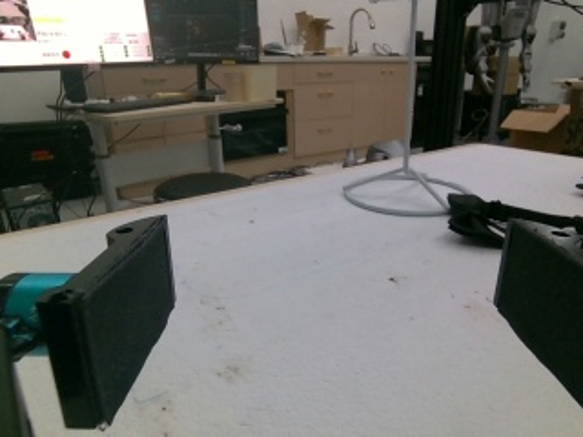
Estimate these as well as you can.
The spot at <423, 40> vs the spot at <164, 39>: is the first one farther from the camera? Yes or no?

Yes.

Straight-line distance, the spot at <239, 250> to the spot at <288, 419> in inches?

6.7

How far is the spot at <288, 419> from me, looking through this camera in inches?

6.4

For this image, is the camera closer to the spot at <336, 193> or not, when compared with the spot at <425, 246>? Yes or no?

No.

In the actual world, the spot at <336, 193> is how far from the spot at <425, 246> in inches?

6.0

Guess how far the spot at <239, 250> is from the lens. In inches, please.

12.5

